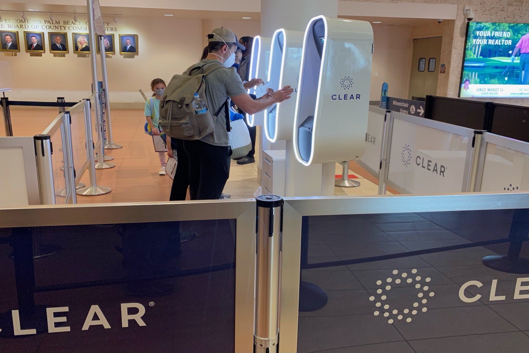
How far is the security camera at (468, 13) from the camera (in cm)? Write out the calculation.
Edge pixels: (465, 6), (471, 21)
Actual size ≈ 39.0 cm
Size in pixels = sqrt((471 - 465)^2 + (21 - 6)^2) = 16 px
Focal length ≈ 440 px
Depth = focal length * actual size / size in pixels = 440 * 39.0 / 16 = 1072.5 cm
